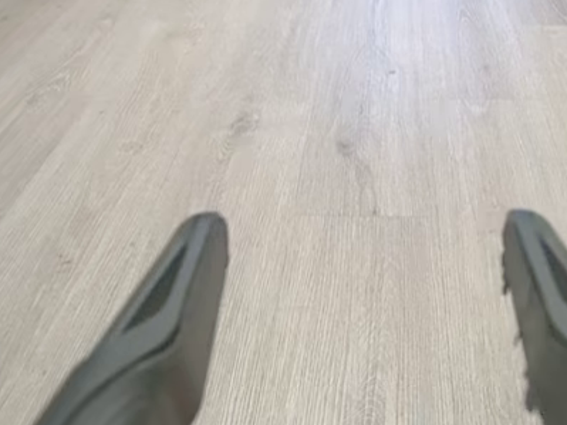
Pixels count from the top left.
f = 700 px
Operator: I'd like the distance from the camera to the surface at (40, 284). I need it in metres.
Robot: The depth is 0.834 m.
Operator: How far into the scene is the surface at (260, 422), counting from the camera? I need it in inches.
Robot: The camera is 26.0 in from the surface at (260, 422).
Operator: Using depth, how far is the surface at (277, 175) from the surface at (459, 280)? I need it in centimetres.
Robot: 30.7 cm or so.
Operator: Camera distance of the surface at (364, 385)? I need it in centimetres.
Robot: Close to 67.6 cm.
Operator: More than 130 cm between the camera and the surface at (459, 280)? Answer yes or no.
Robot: no
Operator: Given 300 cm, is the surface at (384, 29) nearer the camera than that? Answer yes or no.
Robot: yes
